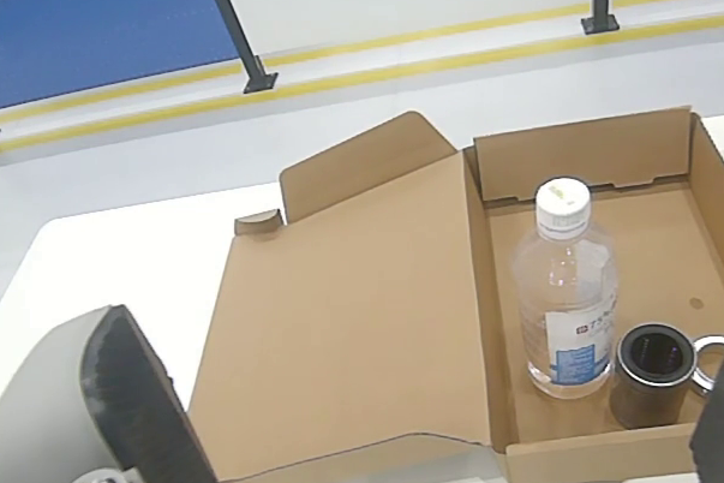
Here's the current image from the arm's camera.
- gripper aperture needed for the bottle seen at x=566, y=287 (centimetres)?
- 6.1 cm, roughly.
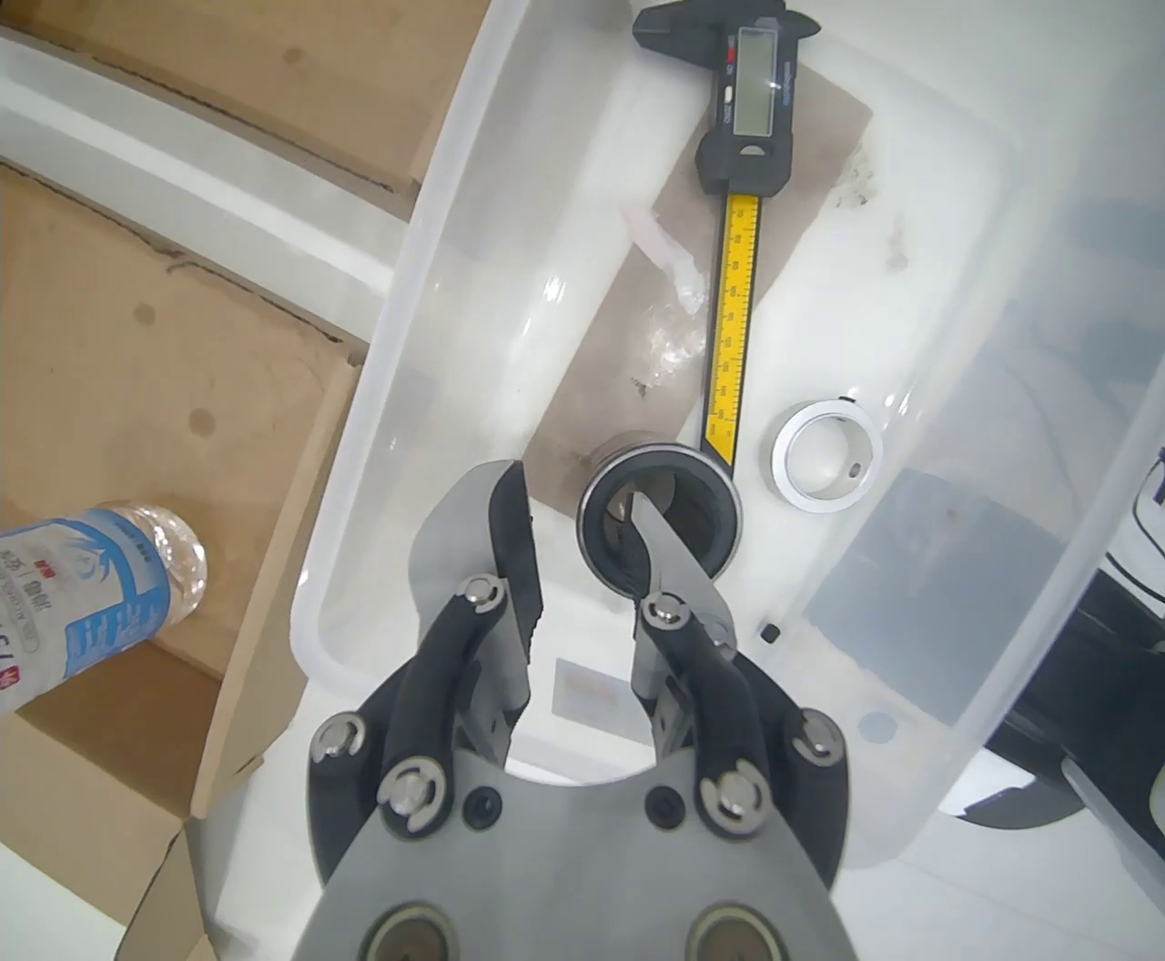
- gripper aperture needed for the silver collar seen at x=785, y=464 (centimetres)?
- 4.9 cm, roughly.
